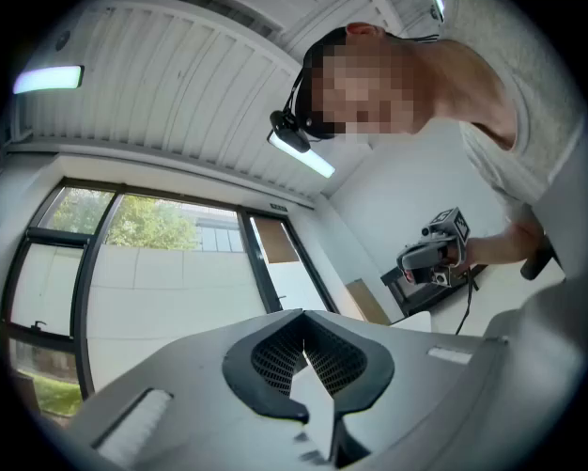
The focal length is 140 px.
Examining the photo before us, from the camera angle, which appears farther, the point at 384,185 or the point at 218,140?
the point at 384,185

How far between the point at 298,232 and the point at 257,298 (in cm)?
129.9

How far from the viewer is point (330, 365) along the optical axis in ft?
0.227

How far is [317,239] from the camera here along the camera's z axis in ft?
7.198

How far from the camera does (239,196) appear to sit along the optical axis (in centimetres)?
202.5

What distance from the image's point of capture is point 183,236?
134.9cm

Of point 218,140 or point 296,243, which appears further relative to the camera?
point 296,243

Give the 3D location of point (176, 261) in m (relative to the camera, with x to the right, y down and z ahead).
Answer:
(-1.162, 0.261, 1.155)

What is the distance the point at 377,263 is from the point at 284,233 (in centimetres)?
158.1

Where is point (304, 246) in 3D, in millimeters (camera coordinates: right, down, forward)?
(177, 186, 2309)

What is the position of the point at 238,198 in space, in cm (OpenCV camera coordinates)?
(-84.8, -55.6, 203.4)

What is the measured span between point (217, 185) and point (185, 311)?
5.074 ft

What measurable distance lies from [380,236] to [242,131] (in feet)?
8.017

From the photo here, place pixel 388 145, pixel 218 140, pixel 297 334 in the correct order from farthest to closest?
pixel 388 145
pixel 218 140
pixel 297 334

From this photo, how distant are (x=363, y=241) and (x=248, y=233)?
180.6 centimetres

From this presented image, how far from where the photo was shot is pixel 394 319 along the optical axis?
165.4 cm

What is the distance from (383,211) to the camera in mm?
2012

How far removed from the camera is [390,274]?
1.722 m

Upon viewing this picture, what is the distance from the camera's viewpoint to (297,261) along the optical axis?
2128 mm

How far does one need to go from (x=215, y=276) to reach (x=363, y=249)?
81.55 inches

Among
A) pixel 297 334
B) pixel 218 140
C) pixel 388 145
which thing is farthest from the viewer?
pixel 388 145

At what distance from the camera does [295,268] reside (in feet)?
6.634
